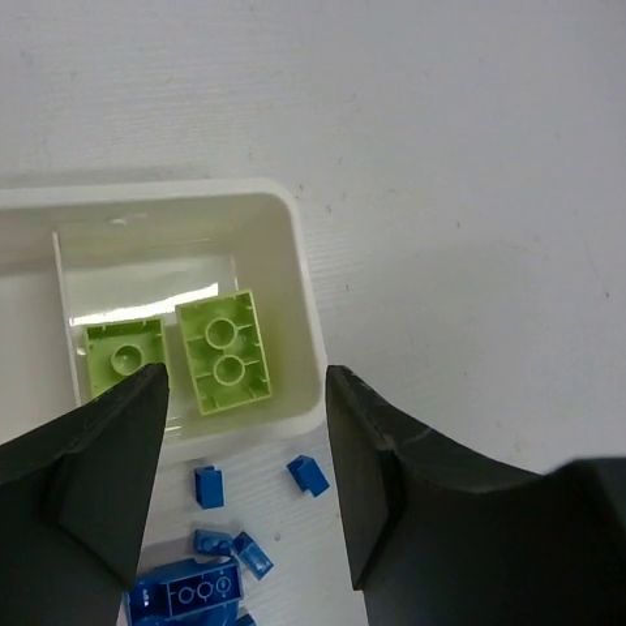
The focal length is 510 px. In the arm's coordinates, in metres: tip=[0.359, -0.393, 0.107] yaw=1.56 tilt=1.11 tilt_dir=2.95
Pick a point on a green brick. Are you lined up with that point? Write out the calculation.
Green brick: at (219, 326)
Spot straight below the gripper: (205, 389)
Error right in the picture ≈ 0.006 m
Error up in the picture ≈ 0.026 m
Picture right, in the arm's axes = (cos(yaw), sin(yaw)) = (cos(1.56), sin(1.56)) = (0.011, 1.000)
Picture up, in the arm's axes = (-sin(yaw), cos(yaw)) = (-1.000, 0.011)
Move = error right × picture right + error up × picture up = 0.006 × (0.011, 1.000) + 0.026 × (-1.000, 0.011) = (-0.026, 0.006) m
Goal = tip + move = (0.359, -0.393) + (-0.026, 0.006) = (0.333, -0.387) m
Length of the move = √((-0.026)² + 0.006²) = 0.027 m
Lined up (within 0.02 m)? 0.027 ≥ 0.02, so no
